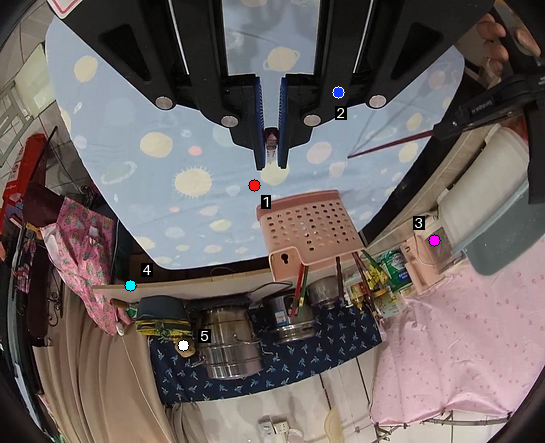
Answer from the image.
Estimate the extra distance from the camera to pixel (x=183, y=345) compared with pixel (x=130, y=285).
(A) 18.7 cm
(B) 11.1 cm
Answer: A
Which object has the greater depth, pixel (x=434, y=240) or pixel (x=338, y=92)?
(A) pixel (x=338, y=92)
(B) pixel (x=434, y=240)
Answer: B
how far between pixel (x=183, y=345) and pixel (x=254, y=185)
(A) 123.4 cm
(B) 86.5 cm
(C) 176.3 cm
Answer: B
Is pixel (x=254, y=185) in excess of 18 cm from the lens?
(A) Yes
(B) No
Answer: A
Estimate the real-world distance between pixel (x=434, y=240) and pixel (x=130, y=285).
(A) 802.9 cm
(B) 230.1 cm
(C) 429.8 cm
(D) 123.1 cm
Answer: D
